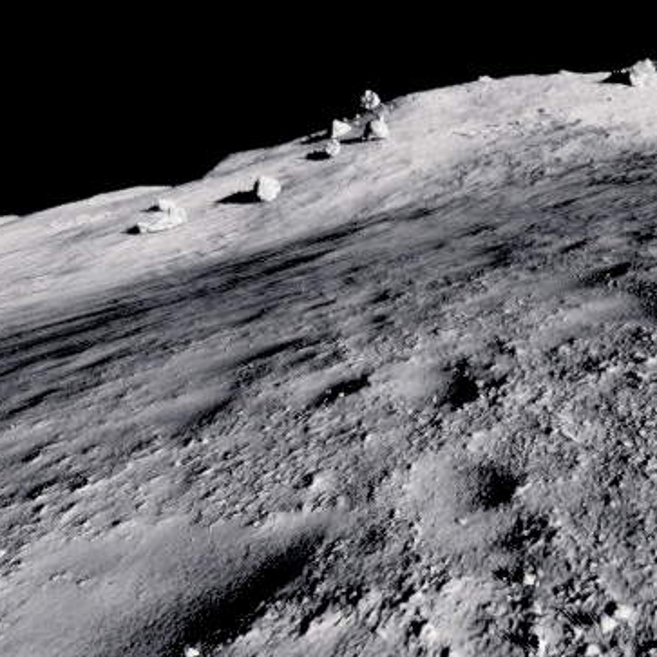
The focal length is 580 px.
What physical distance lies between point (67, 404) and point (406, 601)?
4992 millimetres

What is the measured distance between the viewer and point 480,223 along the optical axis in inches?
649

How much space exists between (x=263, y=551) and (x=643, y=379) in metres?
2.75

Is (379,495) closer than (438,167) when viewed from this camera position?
Yes

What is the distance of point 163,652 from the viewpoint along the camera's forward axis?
8.56 ft

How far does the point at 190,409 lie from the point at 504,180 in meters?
32.6

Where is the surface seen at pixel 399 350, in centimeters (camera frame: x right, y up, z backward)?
(70, -17, -576)

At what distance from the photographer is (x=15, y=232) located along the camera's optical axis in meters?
53.6

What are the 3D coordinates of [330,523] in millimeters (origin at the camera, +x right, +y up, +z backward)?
(13, -983, -3212)

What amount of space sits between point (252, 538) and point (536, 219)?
500 inches

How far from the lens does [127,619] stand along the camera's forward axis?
112 inches

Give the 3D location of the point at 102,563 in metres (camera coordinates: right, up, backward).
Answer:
(-1.19, -1.20, -3.31)

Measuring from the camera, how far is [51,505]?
4085 mm

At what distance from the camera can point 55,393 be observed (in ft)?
23.3

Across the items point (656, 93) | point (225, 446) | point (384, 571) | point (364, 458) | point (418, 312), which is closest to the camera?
point (384, 571)

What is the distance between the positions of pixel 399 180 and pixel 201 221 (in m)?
15.9

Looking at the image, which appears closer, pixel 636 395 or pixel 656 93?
pixel 636 395

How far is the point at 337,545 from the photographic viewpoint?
3.03 m

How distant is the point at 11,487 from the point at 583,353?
14.7 ft

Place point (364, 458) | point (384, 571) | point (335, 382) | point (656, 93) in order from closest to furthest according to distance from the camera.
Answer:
1. point (384, 571)
2. point (364, 458)
3. point (335, 382)
4. point (656, 93)

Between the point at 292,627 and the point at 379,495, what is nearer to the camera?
the point at 292,627

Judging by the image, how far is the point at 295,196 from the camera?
4680cm

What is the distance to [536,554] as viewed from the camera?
267 centimetres
